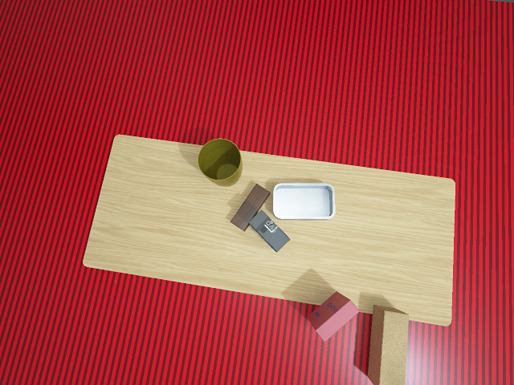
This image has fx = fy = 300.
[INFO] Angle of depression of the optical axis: 79 deg
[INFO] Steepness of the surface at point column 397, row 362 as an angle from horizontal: 0 deg
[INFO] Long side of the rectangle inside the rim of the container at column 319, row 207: 10.1 centimeters
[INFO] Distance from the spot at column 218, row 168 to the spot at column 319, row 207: 20.7 centimeters
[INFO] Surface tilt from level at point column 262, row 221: 0 deg
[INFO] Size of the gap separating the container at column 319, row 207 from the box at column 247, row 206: 0.6 centimeters
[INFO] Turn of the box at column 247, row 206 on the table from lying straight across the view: 56 deg
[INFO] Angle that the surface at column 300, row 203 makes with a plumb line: 90 deg
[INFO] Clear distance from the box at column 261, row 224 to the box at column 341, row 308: 12.0 centimeters
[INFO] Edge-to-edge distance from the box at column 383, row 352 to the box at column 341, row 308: 5.0 centimeters
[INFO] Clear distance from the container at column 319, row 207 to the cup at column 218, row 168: 6.4 centimeters
